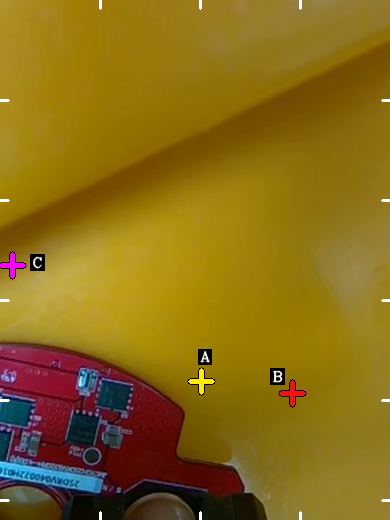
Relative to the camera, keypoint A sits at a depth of 111 mm.
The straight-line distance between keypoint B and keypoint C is 64 mm.
